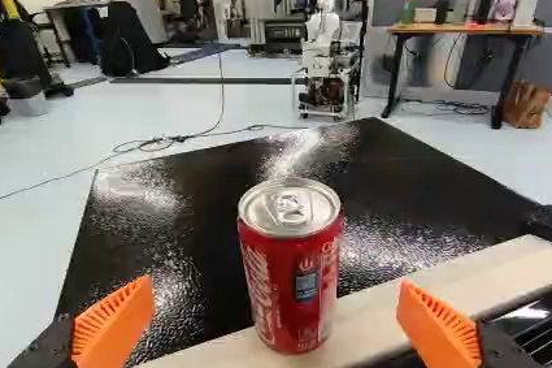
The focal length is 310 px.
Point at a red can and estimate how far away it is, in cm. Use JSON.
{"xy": [290, 220], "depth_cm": 16.2}
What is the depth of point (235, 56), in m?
5.751
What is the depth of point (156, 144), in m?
2.577
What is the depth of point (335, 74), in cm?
268.4
